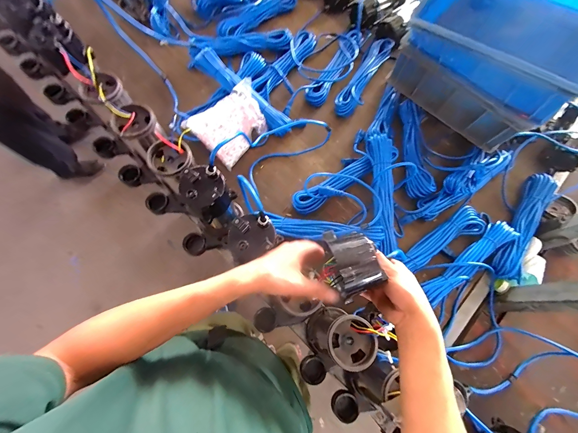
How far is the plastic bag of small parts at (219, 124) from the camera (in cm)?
72.9
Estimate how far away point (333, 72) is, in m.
0.839
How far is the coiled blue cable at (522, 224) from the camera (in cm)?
71.3
